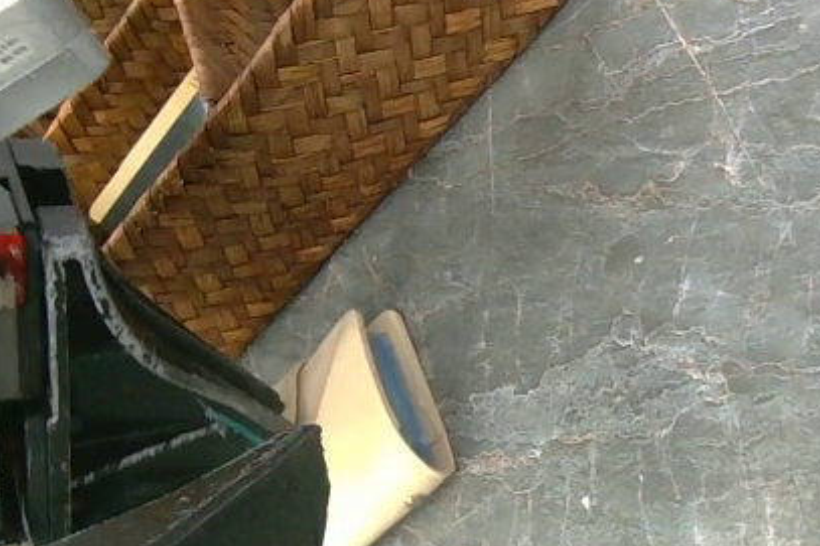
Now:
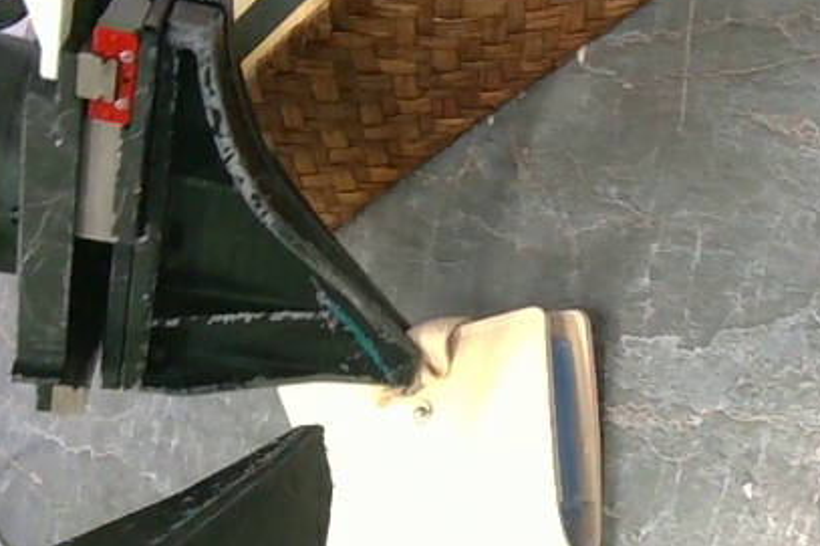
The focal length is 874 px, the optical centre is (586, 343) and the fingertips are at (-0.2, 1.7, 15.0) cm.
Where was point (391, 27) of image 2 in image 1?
[236, 174]
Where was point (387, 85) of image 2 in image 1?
[245, 226]
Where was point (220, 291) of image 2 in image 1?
[124, 434]
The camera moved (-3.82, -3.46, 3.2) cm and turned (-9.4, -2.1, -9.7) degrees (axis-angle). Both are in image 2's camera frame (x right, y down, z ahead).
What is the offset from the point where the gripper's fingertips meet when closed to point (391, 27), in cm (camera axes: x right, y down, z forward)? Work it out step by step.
Same point in image 1: (236, 174)
Lens distortion: small
Corrected for the turn = (236, 174) rotated by (9.4, 2.1, 9.7) degrees = (302, -34)
Parallax in x = 302 - 391 = -89 px
Pixels from centre = 302 - 586 = -284 px
Depth = (focal length * move right - pixels from centre * move ahead) / parallax = (874 * (-3.82) - (-284) * 3.2) / (-89) = (-3338.68 - (-908.8)) / (-89) = -2429.88 / (-89) = 27.3 cm
Right of the camera = (x - centre x) * depth / focal length = (391 - 586) * 27.3 / 874 = -6.1 cm
Down from the camera = (y - centre y) * depth / focal length = (27 - 343) * 27.3 / 874 = -9.9 cm
From the fingertips = (right, down, depth) - fingertips = (-6.1, -9.9, 27.3) - (-0.2, 1.7, 15.0) = (-5.9, -11.6, 12.3) cm
Between the fingers? no
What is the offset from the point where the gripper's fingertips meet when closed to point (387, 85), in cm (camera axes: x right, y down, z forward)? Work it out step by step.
Same point in image 1: (245, 226)
Lens distortion: small
Corrected for the turn = (245, 226) rotated by (9.4, 2.1, 9.7) degrees = (305, 23)
Parallax in x = 305 - 387 = -82 px
Pixels from centre = 305 - 586 = -281 px
Depth = (focal length * move right - pixels from centre * move ahead) / parallax = (874 * (-3.82) - (-281) * 3.2) / (-82) = (-3338.68 - (-899.2)) / (-82) = -2439.48 / (-82) = 29.7 cm
Right of the camera = (x - centre x) * depth / focal length = (387 - 586) * 29.7 / 874 = -6.8 cm
Down from the camera = (y - centre y) * depth / focal length = (85 - 343) * 29.7 / 874 = -8.8 cm
From the fingertips = (right, down, depth) - fingertips = (-6.8, -8.8, 29.7) - (-0.2, 1.7, 15.0) = (-6.6, -10.5, 14.7) cm
Between the fingers? no
